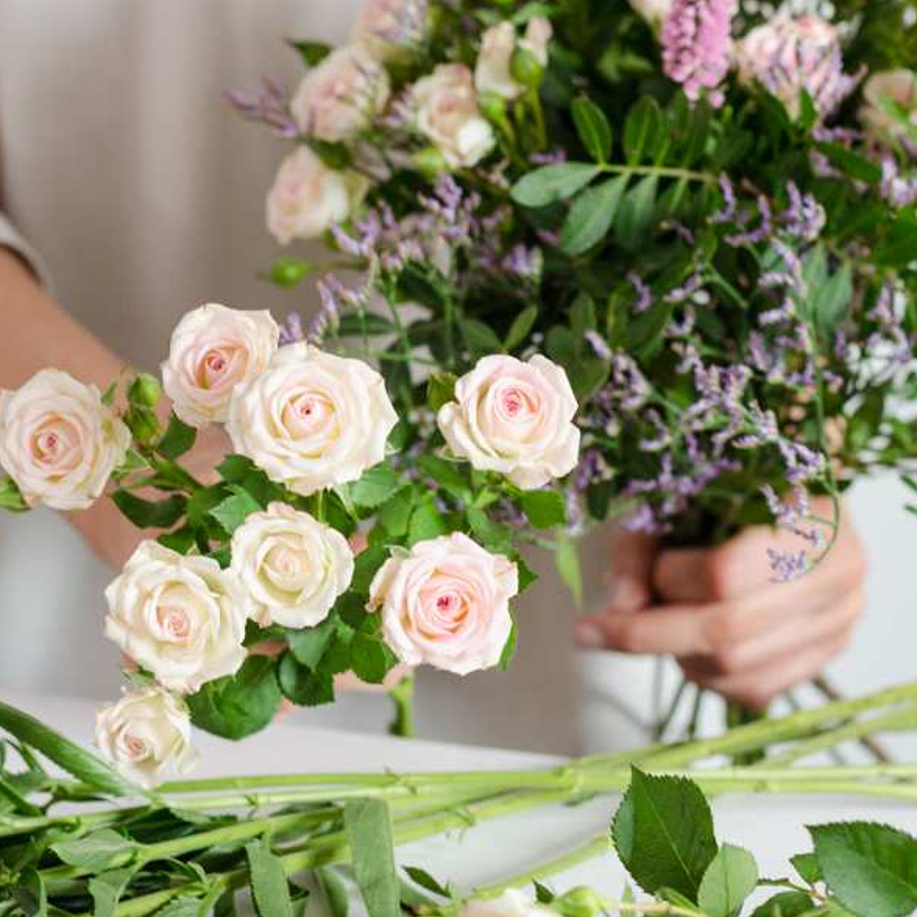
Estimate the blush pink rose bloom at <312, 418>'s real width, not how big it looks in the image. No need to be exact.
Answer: approximately 5 cm
